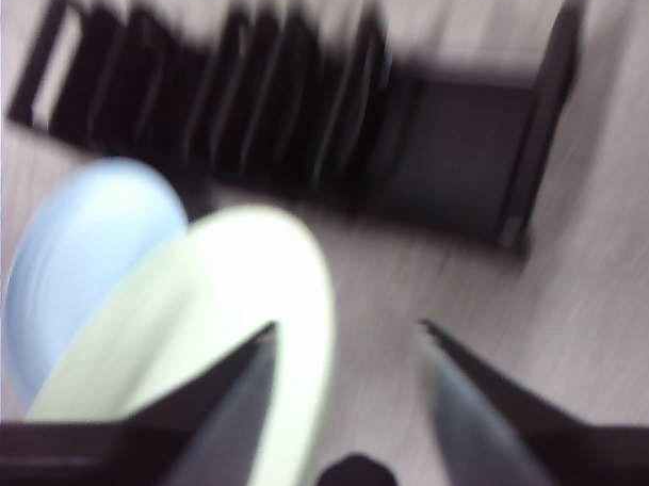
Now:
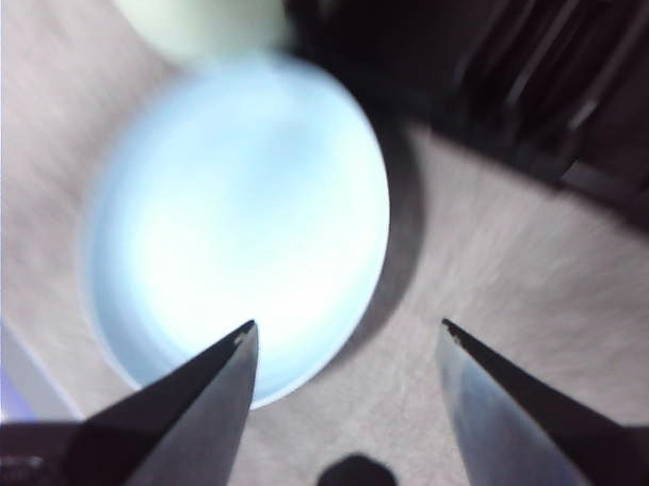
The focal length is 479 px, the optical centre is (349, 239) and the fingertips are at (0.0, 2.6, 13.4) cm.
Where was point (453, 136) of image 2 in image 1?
[238, 184]
